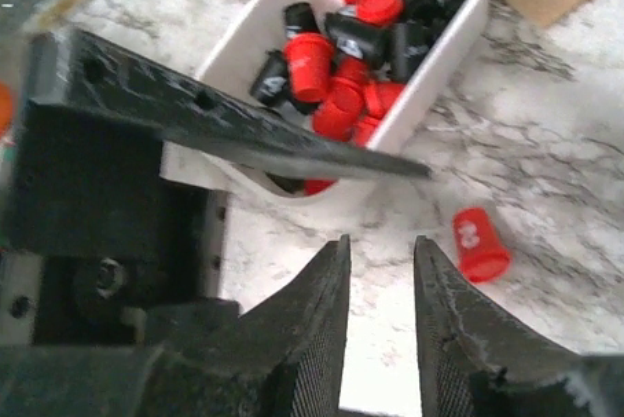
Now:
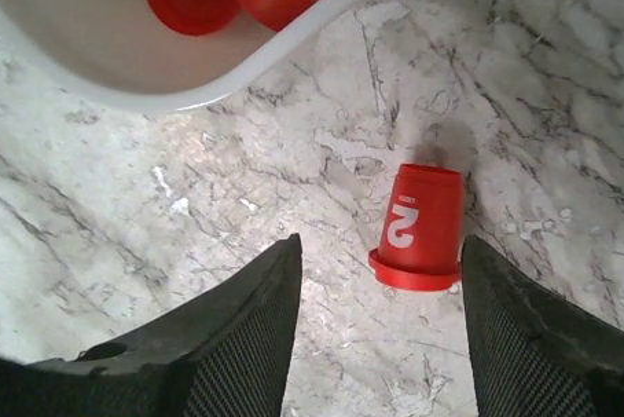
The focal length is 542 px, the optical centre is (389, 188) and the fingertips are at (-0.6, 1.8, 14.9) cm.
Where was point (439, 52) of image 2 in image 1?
[447, 171]
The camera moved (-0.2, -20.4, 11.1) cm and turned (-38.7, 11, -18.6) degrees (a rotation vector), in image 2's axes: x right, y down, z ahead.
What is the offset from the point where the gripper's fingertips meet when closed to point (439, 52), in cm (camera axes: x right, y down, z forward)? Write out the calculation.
In image 1: (447, 171)
Lens distortion: small
Without the rotation = (447, 171) rotated by (38.7, -11, 18.6) degrees = (418, -257)
Parallax in y = -257 − 52 = -309 px
Pixels from centre = -257 − 188 = -445 px
Depth = (focal length × move down − pixels from centre × move ahead) ÷ parallax = (542 × (-20.4) − (-445) × 11.1) ÷ (-309) = (-11056.8 − (-4939.5)) ÷ (-309) = -6117.3 ÷ (-309) = 19.8 cm
Right of the camera = (x − centre x) × depth ÷ focal length = (439 − 389) × 19.8 ÷ 542 = 1.8 cm
Down from the camera = (y − centre y) × depth ÷ focal length = (52 − 188) × 19.8 ÷ 542 = -5.0 cm
Offset = (right, down, depth) − fingertips = (1.8, -5.0, 19.8) − (-0.6, 1.8, 14.9) = (2.4, -6.8, 4.9) cm
Between the fingers? no
